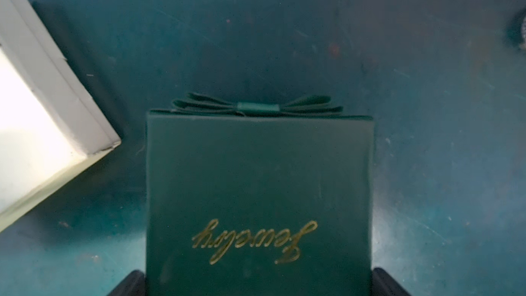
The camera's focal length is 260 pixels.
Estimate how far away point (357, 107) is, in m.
0.13
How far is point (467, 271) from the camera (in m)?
0.14
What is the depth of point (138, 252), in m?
0.15
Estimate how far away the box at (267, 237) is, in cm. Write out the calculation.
Physical size ≈ 7.6 cm
Edges: (147, 236), (369, 239)
Apparent size = √((369 - 147)² + (239 - 236)²) = 222 px
Distance = focal length × physical size / apparent size = 260 × 7.6 / 222 = 8.9 cm
